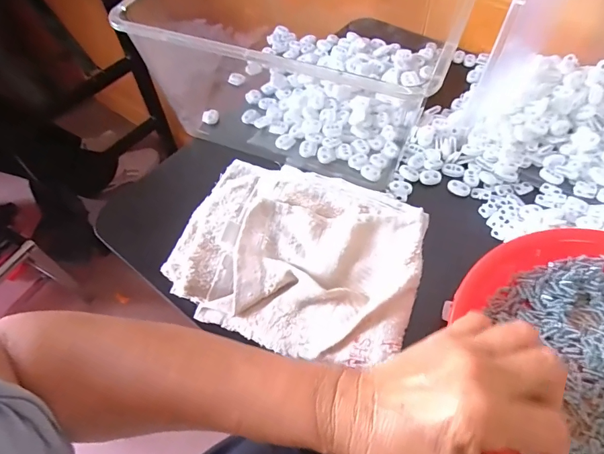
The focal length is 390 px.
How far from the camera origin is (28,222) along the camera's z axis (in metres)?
1.040

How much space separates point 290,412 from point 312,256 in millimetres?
143

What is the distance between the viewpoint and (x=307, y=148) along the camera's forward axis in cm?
44.2

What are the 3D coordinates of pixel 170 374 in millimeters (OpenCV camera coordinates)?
(-80, 89, 239)

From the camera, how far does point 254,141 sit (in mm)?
453

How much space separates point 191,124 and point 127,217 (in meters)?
0.136

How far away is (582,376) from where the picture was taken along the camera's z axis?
0.289 metres

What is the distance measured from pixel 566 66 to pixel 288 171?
1.076ft

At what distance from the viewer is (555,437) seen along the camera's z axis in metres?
0.206

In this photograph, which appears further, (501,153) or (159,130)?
(159,130)

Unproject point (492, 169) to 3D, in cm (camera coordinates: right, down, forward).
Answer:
(19.6, -6.0, 40.7)

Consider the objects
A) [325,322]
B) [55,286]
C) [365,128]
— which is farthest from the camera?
[55,286]

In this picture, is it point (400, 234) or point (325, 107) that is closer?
point (400, 234)

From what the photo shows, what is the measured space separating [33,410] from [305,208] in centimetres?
24.9

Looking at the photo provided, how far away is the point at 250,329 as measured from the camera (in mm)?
323

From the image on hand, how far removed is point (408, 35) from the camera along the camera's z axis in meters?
0.552

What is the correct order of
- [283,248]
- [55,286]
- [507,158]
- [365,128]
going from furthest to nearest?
[55,286] → [365,128] → [507,158] → [283,248]

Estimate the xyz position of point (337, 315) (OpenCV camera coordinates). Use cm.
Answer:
(2.8, 7.0, 31.5)

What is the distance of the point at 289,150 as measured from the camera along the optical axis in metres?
0.443

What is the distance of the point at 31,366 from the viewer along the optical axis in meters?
0.239

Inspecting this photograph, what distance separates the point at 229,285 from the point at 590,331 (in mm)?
287

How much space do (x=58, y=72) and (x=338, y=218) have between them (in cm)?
129.6

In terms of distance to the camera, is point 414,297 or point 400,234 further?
point 400,234
